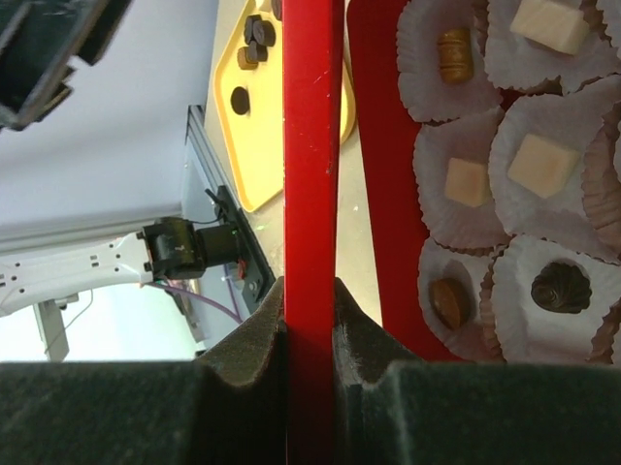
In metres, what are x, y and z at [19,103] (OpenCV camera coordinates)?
(-0.143, -0.064, 0.208)

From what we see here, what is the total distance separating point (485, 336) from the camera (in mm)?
262

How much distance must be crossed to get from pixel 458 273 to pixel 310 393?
0.223 meters

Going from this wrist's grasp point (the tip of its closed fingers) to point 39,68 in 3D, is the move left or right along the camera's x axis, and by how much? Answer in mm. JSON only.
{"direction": "left", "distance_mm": 131}

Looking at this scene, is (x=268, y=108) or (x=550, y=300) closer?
(x=550, y=300)

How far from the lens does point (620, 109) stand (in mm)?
184

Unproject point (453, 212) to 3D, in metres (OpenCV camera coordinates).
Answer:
(0.095, -0.013, 0.277)

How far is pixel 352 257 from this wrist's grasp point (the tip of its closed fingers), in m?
0.276

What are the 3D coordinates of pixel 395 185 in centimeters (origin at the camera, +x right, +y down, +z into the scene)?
(5.8, -3.2, 28.6)

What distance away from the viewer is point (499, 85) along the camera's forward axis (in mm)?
228

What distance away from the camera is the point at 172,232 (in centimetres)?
60.2

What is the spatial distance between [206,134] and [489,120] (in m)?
0.606

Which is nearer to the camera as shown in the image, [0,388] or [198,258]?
[0,388]

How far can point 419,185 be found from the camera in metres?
0.289

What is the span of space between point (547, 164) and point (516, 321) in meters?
0.094

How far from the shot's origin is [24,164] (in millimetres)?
742

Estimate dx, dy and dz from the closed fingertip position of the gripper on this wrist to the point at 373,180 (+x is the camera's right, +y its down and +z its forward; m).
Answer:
(0.041, -0.052, 0.128)

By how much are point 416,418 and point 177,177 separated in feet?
3.140

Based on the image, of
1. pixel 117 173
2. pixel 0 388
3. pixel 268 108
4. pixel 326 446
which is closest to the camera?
pixel 0 388

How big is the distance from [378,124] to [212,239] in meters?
0.422

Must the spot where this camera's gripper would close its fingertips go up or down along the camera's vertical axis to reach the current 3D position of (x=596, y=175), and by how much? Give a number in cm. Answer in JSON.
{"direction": "up", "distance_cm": 4.5}

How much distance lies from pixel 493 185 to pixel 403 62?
0.326 feet

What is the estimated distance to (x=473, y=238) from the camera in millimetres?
269

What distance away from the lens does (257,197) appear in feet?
1.963

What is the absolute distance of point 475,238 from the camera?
0.875 ft

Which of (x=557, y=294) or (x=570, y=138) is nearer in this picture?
(x=570, y=138)

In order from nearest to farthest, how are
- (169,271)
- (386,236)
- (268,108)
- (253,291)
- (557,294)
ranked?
(557,294) → (386,236) → (268,108) → (169,271) → (253,291)
